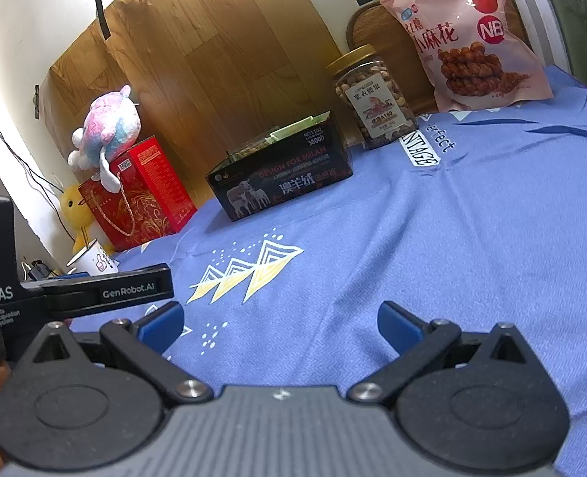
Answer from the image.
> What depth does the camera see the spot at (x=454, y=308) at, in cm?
approximately 16.1 cm
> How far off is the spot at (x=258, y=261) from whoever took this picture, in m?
approximately 0.319 m
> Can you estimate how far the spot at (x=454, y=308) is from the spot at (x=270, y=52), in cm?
approximately 50.2 cm
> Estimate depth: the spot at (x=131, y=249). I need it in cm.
approximately 57.6 cm
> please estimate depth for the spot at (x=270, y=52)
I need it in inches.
approximately 18.2 in
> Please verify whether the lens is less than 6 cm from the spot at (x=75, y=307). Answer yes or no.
no
